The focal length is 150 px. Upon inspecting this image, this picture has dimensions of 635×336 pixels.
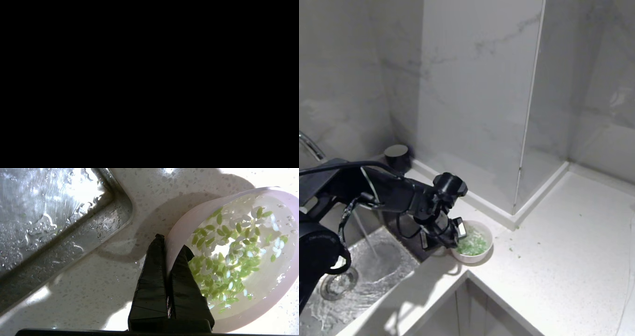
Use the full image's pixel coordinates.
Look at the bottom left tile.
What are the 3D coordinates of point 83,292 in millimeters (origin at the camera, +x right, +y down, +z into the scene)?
(-67, 39, 152)

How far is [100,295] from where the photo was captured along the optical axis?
160 millimetres

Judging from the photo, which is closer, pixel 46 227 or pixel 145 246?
pixel 145 246

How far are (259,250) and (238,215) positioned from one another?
0.044 meters

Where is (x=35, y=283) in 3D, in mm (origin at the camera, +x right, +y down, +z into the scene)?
(-267, 68, 349)

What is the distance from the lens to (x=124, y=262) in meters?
0.152

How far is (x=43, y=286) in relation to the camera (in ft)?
0.453

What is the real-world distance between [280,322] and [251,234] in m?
0.253

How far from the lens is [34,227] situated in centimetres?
30.7

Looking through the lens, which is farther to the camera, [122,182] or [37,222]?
[37,222]

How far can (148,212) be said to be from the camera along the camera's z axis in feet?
0.452

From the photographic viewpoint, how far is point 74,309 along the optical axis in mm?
157

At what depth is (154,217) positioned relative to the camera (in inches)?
5.56

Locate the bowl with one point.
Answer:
(268, 298)

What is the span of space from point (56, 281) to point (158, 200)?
0.120 m

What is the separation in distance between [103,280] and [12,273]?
0.315m

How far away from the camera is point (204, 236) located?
0.136 m
